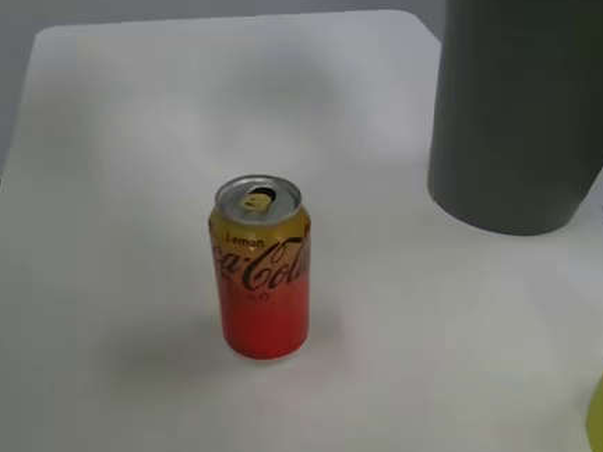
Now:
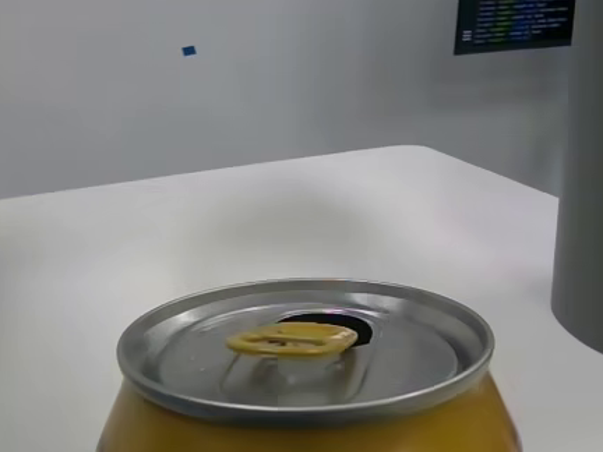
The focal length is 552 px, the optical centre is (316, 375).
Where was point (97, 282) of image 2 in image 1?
[150, 120]
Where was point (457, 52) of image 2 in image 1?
out of view
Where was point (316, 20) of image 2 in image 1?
out of view
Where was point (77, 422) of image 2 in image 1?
[151, 210]
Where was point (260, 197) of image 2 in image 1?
[268, 55]
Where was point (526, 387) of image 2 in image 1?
[393, 220]
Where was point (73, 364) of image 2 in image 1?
[144, 177]
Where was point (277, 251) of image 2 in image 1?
[273, 110]
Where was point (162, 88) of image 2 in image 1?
out of view
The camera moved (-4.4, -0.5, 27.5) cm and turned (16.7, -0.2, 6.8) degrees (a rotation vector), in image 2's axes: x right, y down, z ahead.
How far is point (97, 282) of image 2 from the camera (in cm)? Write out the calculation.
Same point in image 1: (150, 120)
Lens distortion: small
Without the rotation = (150, 120) rotated by (-16.7, 0.2, -6.8) degrees = (147, 315)
Shift in x = 147 − 97 = 50 px
Pixels from centre = 147 − 316 = -169 px
Depth = (focal length × move right − pixels from centre × move ahead) / shift = (552 × (-4.4) − (-169) × 27.5) / 50 = (-2428.8 − (-4647.5)) / 50 = 2218.7 / 50 = 44.4 cm
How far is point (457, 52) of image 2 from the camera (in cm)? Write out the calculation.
Same point in image 1: out of view, so can't triangulate
Depth ≈ 123.1 cm
